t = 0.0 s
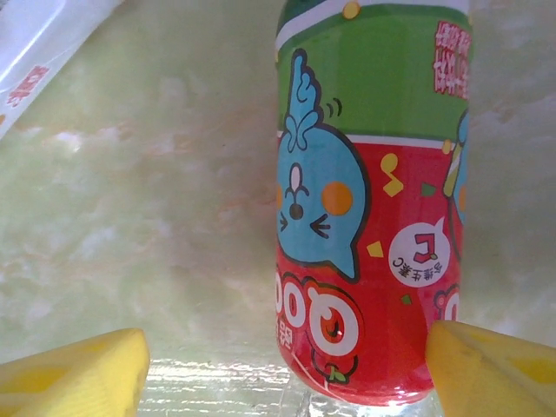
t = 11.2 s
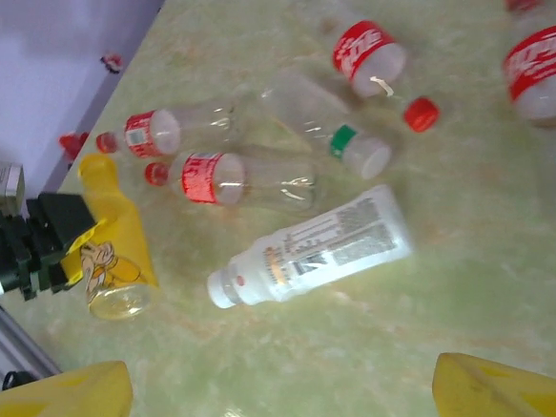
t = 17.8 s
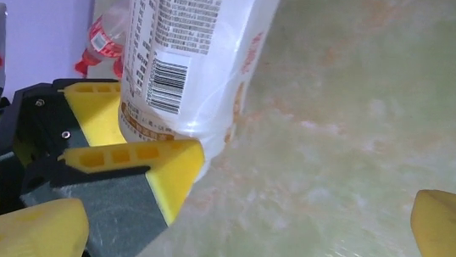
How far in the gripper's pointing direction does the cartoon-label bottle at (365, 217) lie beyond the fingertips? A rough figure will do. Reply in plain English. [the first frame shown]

Measured along the approach axis, the fingertips are short of the cartoon-label bottle at (365, 217) by 1 cm.

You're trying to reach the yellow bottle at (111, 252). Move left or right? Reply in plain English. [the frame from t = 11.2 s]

The side of the gripper that the yellow bottle at (111, 252) is on is the left.

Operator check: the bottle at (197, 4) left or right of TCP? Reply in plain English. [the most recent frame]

The bottle at (197, 4) is positioned to the gripper's left.

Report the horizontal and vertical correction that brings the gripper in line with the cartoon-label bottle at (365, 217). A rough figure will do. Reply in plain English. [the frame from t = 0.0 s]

The in-plane displacement between the gripper axis and the cartoon-label bottle at (365, 217) amounts to 2 cm to the right and 3 cm up.

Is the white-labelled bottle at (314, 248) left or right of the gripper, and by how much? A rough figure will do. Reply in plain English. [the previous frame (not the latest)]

With respect to the gripper tips, the lateral displacement of the white-labelled bottle at (314, 248) is 3 cm to the right.

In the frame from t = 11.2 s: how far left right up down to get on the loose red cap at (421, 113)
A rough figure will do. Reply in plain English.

In its own frame, the gripper should go toward the loose red cap at (421, 113) by 14 cm to the right and 3 cm up.

